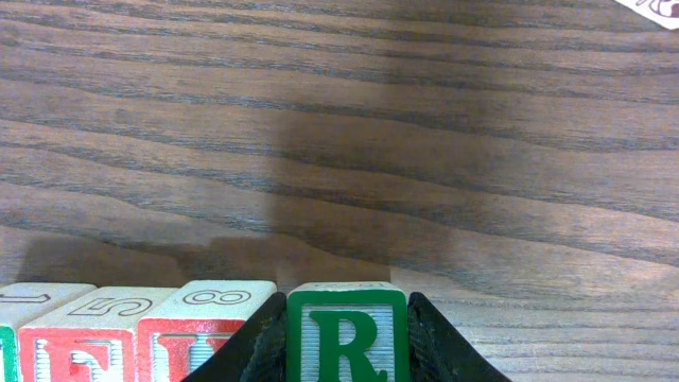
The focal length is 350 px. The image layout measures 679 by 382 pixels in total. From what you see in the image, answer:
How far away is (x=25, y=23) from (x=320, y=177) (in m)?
0.107

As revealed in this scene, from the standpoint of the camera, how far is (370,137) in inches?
4.40

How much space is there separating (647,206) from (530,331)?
0.186 feet

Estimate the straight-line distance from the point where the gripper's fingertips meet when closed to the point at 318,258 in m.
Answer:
0.024

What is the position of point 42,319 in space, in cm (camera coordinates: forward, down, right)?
(8.9, 3.4, -7.8)

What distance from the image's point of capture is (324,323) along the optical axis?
0.265 ft

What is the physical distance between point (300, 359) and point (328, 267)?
0.126ft

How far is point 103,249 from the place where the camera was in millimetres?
115

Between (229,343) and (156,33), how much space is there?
0.324 ft

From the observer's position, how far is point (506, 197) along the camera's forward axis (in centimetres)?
11.3

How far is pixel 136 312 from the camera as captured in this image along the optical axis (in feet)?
0.311

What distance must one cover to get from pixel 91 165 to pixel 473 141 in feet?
0.412

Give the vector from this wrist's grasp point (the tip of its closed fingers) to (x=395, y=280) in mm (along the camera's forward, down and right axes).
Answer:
(20, -4, 19)

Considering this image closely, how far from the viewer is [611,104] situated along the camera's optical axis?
0.111 m

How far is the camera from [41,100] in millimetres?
111

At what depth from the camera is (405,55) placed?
0.360 feet

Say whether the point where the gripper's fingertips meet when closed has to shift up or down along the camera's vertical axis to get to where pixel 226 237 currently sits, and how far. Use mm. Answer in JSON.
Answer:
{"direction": "up", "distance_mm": 18}

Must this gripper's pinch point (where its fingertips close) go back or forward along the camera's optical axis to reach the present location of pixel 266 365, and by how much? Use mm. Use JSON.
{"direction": "back", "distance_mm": 23}

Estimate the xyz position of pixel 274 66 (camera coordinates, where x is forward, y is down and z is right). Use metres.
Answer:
(0.110, -0.040, -0.022)

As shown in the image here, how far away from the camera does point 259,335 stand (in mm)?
69

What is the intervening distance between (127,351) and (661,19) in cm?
18.2

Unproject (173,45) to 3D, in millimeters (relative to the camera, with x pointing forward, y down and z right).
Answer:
(110, -47, -54)
